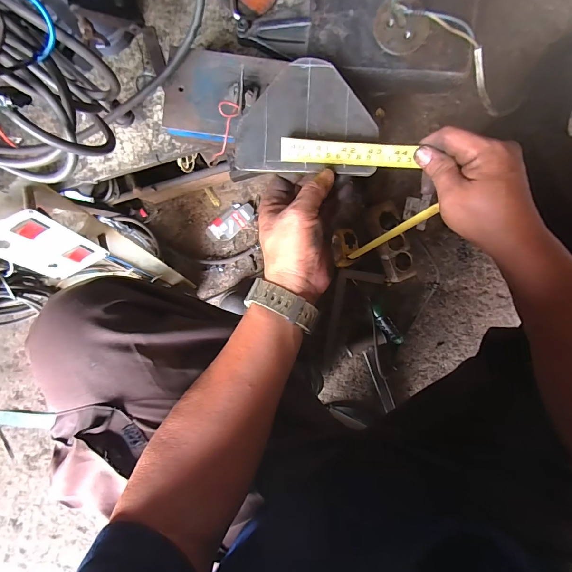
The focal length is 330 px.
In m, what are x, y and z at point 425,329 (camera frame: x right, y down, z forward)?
(0.307, 0.096, 0.720)

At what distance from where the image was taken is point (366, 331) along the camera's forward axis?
28.20 inches

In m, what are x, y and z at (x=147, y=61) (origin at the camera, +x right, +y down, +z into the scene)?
(-0.159, -0.260, 0.380)

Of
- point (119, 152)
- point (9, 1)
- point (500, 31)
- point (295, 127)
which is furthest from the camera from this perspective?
point (500, 31)

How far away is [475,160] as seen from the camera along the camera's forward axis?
0.282 meters

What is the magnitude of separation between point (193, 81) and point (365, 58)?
0.180 m

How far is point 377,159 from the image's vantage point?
329mm

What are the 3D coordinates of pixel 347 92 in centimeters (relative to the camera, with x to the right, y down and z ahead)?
(6.0, -19.1, 32.4)

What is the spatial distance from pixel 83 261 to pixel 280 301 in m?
0.319

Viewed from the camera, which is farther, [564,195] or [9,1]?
[564,195]

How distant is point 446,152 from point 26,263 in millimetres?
505

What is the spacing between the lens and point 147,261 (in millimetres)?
569

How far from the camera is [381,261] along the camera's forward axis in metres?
0.691

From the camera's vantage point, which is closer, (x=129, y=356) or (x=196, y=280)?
(x=129, y=356)

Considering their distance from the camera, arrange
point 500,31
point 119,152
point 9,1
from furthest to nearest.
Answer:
point 500,31
point 119,152
point 9,1

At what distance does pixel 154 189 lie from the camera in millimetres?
607

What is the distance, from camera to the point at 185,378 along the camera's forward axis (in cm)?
30.8

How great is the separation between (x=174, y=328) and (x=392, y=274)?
1.601 ft

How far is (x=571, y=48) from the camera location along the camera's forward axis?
0.529 meters

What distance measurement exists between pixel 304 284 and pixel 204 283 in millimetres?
444

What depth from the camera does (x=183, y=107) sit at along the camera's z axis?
0.341 meters

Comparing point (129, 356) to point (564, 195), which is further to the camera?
point (564, 195)

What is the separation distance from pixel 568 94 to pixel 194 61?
60.9cm
